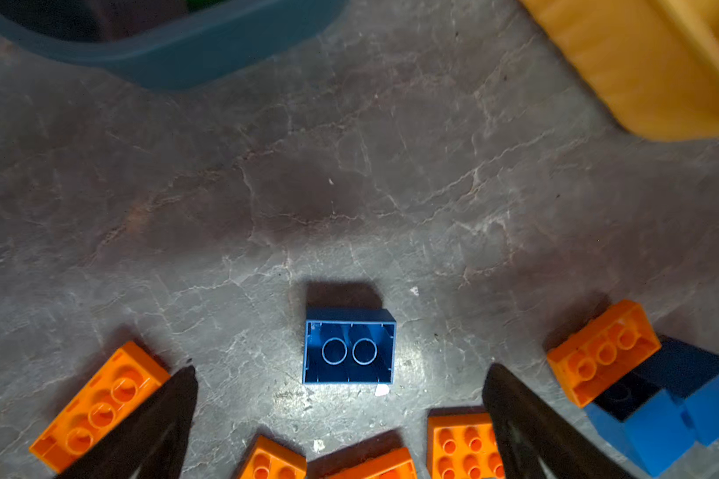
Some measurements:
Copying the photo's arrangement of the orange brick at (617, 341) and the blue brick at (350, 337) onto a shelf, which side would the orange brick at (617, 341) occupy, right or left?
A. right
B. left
A.
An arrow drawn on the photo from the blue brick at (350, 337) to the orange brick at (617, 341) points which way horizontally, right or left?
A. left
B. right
B.
